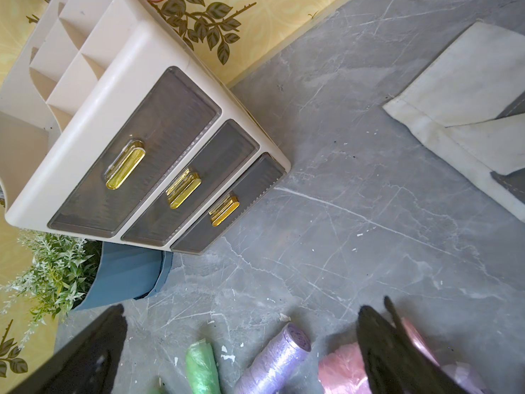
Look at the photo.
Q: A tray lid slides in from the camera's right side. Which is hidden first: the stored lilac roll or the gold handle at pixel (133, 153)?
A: The stored lilac roll
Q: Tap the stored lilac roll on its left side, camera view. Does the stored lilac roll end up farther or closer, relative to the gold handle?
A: Farther
